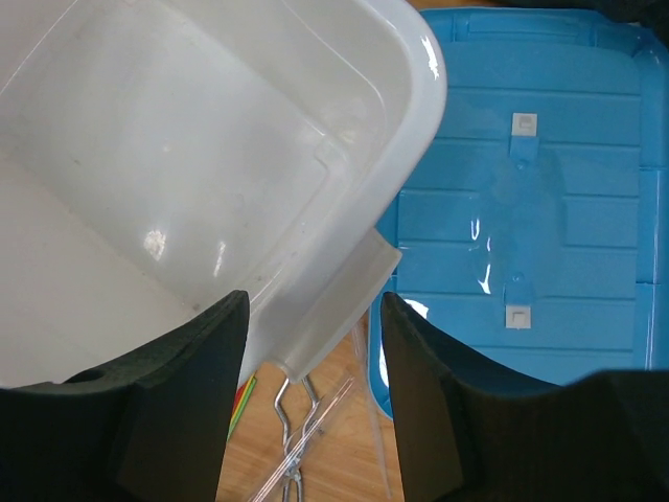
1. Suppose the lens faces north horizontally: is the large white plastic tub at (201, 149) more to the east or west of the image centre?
west
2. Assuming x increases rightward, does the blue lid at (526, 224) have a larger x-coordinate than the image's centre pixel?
yes
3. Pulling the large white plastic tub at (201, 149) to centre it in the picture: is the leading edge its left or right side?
right
